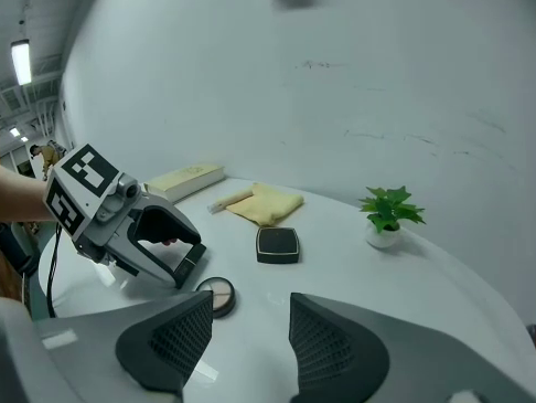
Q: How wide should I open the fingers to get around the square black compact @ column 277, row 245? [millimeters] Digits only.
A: 67
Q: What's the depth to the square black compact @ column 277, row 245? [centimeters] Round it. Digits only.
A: 25
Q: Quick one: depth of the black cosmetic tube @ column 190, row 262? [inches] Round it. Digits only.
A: 9
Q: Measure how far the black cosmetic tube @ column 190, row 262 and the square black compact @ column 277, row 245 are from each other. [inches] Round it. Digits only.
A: 5
